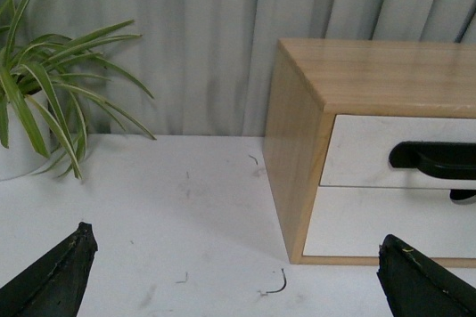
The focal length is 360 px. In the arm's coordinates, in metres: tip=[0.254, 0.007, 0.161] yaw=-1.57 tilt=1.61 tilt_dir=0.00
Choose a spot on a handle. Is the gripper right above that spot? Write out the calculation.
Handle: pixel (447, 160)
Going straight down, the gripper lands: below the image
Offset right in the image ≈ 0.225 m
Offset up in the image ≈ 0.205 m
Image right, in the arm's axes = (cos(yaw), sin(yaw)) = (cos(-1.57), sin(-1.57)) = (0.001, -1.000)
Image up, in the arm's axes = (-sin(yaw), cos(yaw)) = (1.000, 0.001)
Move = offset right * image right + offset up * image up = 0.225 * (0.001, -1.000) + 0.205 * (1.000, 0.001) = (0.205, -0.225) m
Target = tip + move = (0.254, 0.007) + (0.205, -0.225) = (0.459, -0.218) m
Length of the move = sqrt(0.205^2 + (-0.225)^2) = 0.304 m
Lined up (within 0.02 m)? 0.304 >= 0.02, so no
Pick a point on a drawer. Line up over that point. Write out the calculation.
Drawer: pixel (363, 140)
Going straight down, the gripper lands: below the image
Offset right in the image ≈ 0.149 m
Offset up in the image ≈ 0.222 m
Image right, in the arm's axes = (cos(yaw), sin(yaw)) = (cos(-1.57), sin(-1.57)) = (0.001, -1.000)
Image up, in the arm's axes = (-sin(yaw), cos(yaw)) = (1.000, 0.001)
Move = offset right * image right + offset up * image up = 0.149 * (0.001, -1.000) + 0.222 * (1.000, 0.001) = (0.222, -0.149) m
Target = tip + move = (0.254, 0.007) + (0.222, -0.149) = (0.476, -0.142) m
Length of the move = sqrt(0.222^2 + (-0.149)^2) = 0.267 m
Lined up already (within 0.02 m)? 0.267 >= 0.02, so no
